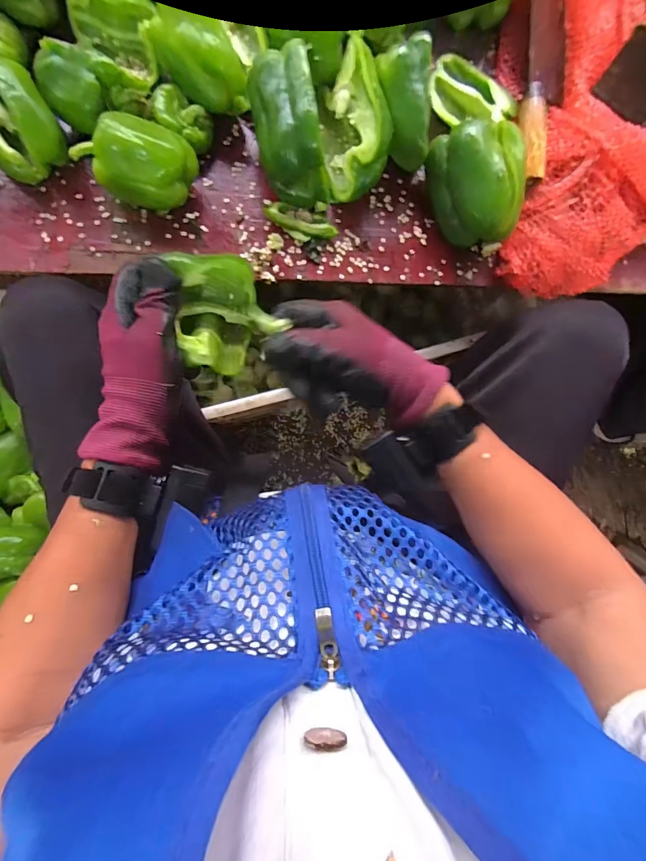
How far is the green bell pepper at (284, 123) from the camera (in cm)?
38.9
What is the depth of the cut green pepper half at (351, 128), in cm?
39.9
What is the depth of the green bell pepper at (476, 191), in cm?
41.1
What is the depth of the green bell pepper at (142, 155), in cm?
38.5
